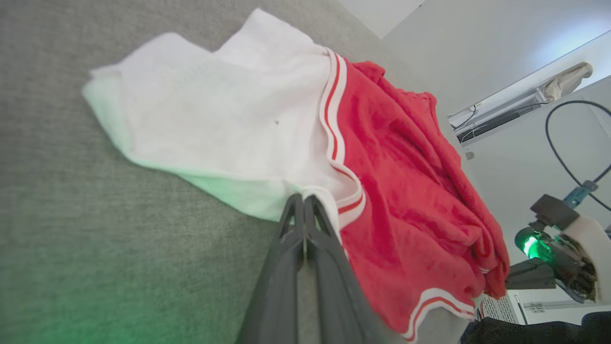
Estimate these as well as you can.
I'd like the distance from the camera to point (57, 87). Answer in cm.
8.3 cm.
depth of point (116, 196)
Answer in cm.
8.4 cm.
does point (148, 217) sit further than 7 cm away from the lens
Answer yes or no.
Yes.
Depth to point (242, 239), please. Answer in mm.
108 mm.
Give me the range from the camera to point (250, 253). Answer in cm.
10.9 cm.
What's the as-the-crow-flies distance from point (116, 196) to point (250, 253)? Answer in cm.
5.8 cm.
